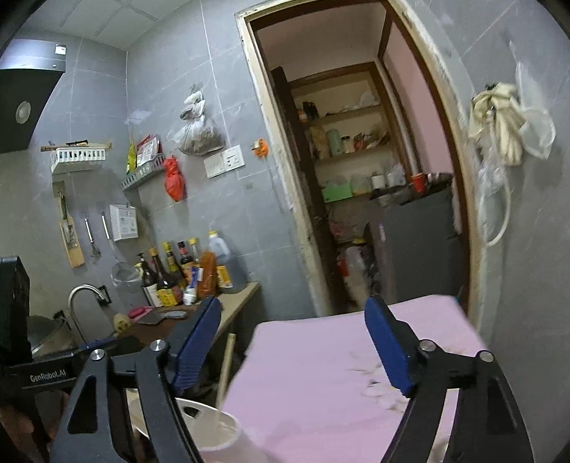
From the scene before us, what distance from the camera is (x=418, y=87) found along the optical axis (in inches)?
42.69

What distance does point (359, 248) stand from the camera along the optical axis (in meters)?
1.791

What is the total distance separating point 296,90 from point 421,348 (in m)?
2.301

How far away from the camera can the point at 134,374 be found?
0.062 metres

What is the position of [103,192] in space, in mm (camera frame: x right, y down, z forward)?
(-821, -185, 788)

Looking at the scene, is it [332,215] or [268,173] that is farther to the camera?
[332,215]

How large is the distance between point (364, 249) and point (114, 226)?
171.5 centimetres

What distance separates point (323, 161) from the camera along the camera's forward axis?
2023mm

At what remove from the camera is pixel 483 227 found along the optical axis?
2.095ft

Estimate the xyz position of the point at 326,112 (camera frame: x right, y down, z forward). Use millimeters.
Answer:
(381, -1123, 1942)

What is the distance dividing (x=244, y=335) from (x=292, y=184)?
72.0 centimetres

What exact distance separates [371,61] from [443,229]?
165.9cm

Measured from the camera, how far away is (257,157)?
827 millimetres

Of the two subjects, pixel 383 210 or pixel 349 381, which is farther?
pixel 383 210

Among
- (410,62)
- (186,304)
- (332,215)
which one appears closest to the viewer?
(186,304)

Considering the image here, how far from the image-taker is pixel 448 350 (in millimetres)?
287

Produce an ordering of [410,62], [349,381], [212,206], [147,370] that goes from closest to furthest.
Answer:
[147,370] → [349,381] → [212,206] → [410,62]

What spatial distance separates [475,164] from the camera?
61.2 centimetres

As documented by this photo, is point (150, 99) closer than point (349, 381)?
No

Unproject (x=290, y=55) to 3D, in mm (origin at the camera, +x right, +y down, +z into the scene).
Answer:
(43, -1706, 1742)

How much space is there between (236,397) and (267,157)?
0.757 metres

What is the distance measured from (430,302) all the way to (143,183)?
124.7 cm

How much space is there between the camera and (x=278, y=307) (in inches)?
36.94
